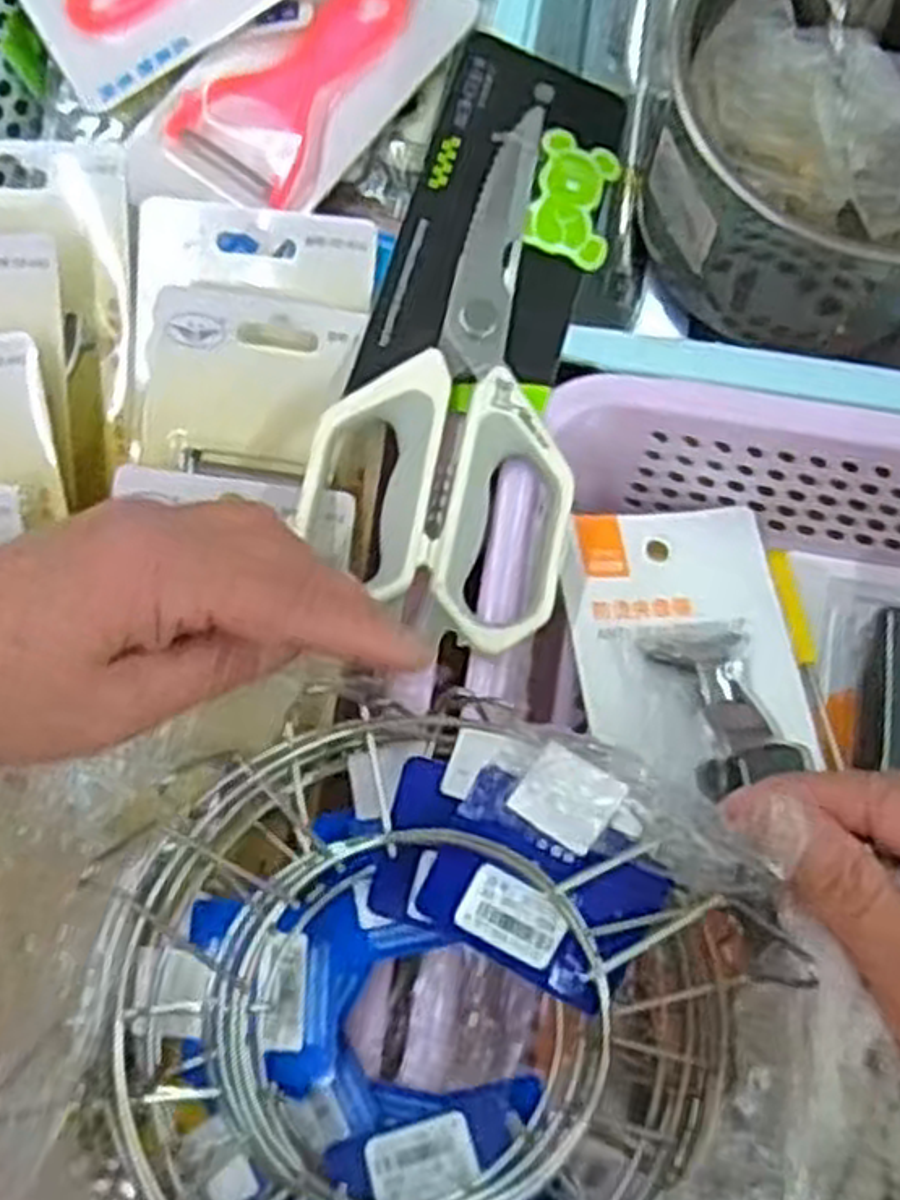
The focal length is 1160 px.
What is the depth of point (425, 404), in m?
0.412
